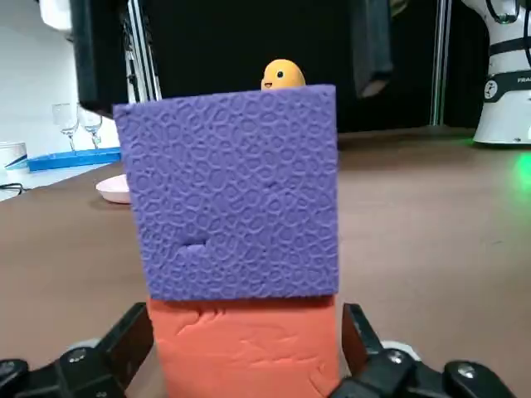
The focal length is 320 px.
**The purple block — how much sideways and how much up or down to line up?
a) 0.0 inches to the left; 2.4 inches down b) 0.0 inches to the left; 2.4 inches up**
b

